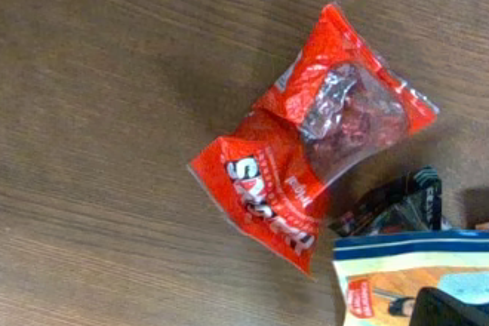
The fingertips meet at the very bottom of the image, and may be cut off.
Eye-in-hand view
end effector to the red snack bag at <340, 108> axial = 21.7 cm.
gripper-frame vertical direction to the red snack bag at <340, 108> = Down.
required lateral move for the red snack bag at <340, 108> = Right.
